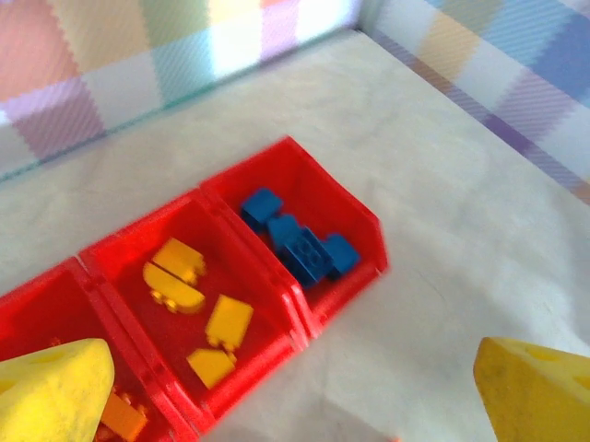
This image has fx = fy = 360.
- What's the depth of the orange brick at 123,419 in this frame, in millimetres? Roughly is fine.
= 273
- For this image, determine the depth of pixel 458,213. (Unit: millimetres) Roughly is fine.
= 483
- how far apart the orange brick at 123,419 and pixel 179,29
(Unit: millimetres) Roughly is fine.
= 433
